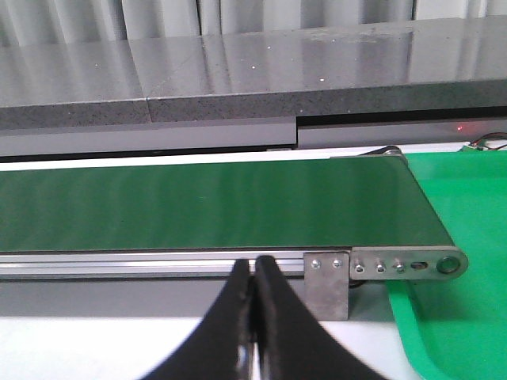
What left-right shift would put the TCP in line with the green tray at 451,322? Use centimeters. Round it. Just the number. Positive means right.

+15

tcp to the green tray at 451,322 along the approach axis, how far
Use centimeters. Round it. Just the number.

15

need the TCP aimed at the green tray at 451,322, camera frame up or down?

down

